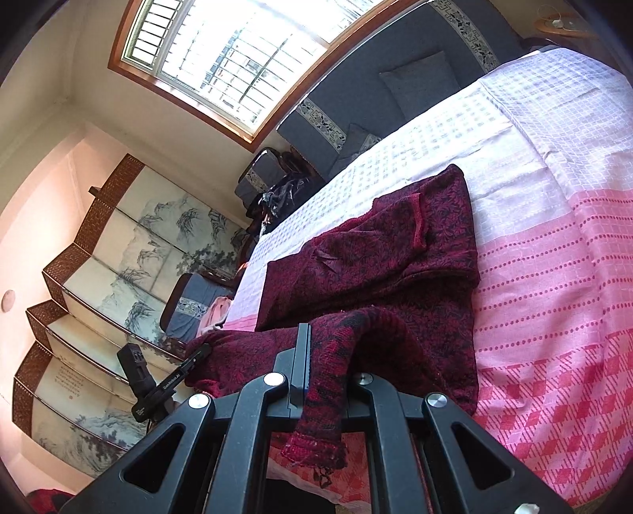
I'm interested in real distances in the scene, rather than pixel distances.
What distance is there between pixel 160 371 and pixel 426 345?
2223mm

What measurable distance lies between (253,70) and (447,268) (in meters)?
1.92

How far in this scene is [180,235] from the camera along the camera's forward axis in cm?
192.8

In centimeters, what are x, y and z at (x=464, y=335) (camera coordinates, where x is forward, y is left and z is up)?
(17.9, -13.1, -5.9)

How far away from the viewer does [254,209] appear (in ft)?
5.84

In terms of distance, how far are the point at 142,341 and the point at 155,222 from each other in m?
1.03

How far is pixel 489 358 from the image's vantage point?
161 mm

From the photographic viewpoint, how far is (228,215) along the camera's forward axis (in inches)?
86.73

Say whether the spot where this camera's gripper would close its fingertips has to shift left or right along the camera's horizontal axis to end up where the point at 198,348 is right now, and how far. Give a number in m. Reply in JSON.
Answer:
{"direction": "left", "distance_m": 0.200}

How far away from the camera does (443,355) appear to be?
0.19 metres

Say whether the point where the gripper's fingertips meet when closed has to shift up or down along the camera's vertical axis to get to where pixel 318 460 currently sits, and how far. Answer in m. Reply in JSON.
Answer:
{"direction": "down", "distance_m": 0.027}

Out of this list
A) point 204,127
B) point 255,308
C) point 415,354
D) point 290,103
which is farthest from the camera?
point 204,127

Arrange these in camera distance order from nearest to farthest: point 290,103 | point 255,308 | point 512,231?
point 512,231
point 255,308
point 290,103

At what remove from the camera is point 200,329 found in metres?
1.50

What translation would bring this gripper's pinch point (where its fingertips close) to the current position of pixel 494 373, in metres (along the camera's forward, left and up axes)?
(0.020, -0.150, -0.052)

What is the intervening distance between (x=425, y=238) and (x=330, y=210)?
1.173 ft

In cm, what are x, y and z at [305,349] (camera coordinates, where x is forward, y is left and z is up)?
(10.2, 0.5, -3.6)

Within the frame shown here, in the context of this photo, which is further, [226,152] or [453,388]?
[226,152]

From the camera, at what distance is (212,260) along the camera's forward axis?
82.14 inches

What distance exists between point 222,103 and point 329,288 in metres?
1.99

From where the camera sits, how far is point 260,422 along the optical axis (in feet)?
0.20

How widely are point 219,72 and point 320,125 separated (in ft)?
3.39

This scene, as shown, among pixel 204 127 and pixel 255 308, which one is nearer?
pixel 255 308

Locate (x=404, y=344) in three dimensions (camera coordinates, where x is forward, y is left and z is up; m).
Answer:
(0.108, -0.043, -0.037)

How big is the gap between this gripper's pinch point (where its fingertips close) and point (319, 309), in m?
0.22

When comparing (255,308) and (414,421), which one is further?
(255,308)

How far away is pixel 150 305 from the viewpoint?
170.3cm
